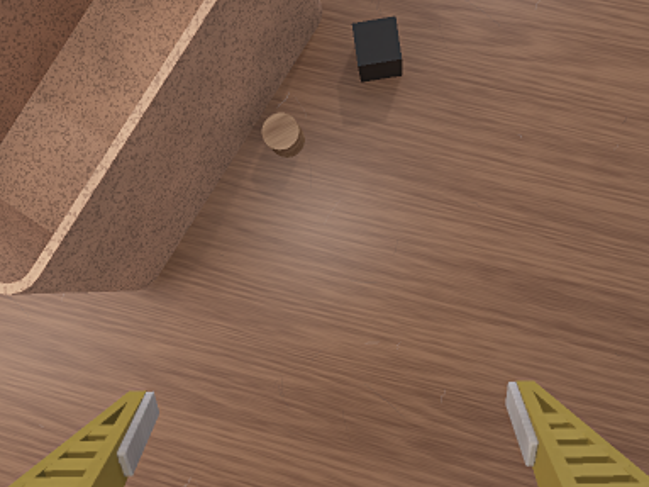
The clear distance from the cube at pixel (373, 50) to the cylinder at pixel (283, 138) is 5.6 centimeters.
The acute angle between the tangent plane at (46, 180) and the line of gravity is 90 degrees.
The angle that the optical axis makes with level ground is 81 degrees.
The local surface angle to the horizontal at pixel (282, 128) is 0 degrees.
